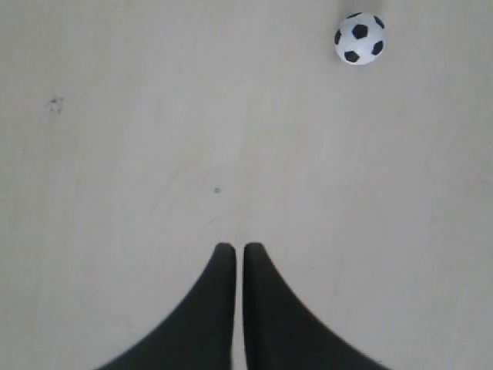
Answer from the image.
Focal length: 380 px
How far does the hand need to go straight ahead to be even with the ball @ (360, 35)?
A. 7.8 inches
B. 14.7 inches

A

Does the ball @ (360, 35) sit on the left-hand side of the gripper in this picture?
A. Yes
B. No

B

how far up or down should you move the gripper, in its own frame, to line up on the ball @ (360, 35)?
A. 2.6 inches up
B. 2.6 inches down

A

